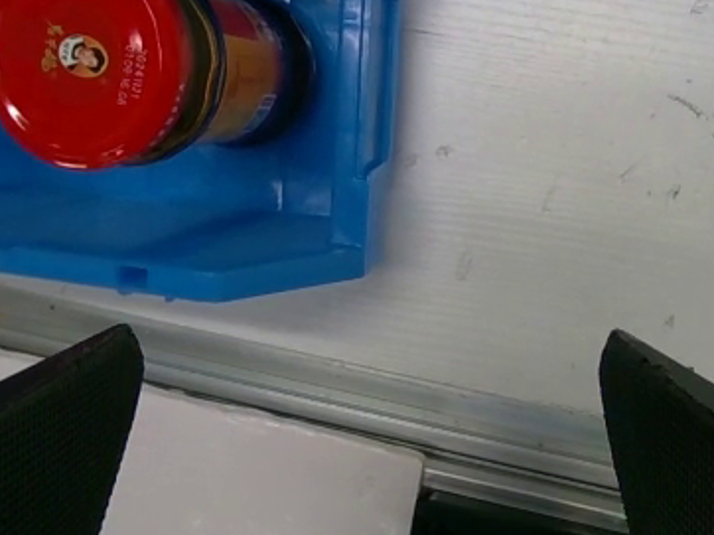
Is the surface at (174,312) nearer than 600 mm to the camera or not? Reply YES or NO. YES
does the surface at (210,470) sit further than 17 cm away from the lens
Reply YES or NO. YES
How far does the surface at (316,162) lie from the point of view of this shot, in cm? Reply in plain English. From where the picture was taken, the surface at (316,162) is about 35.1 cm away.
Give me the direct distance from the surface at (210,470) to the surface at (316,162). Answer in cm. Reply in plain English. The Euclidean distance from the surface at (210,470) to the surface at (316,162) measures 16.8 cm.
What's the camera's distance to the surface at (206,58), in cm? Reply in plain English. The distance between the lens and the surface at (206,58) is 23.5 cm.
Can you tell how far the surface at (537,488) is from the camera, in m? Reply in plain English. The surface at (537,488) has a depth from the camera of 0.362 m.
